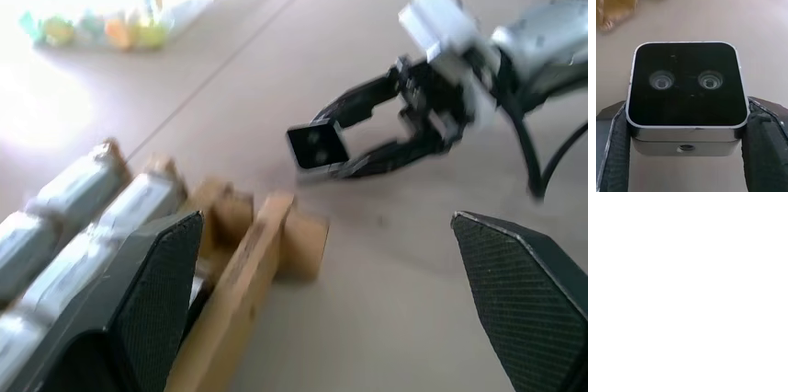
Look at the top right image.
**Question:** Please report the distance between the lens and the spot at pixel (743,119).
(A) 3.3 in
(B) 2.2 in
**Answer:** A

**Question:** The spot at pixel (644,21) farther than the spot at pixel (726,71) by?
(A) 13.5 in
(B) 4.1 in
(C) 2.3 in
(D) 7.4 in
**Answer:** C

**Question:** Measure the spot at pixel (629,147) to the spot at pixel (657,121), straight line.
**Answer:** 0.5 in

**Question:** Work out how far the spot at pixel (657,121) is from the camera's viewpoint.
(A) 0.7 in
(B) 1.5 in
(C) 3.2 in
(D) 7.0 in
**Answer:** C

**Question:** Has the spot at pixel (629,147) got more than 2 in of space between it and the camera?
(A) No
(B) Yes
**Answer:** B

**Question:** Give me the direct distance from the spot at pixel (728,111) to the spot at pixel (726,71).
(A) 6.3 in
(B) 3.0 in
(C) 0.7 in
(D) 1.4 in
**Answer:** C

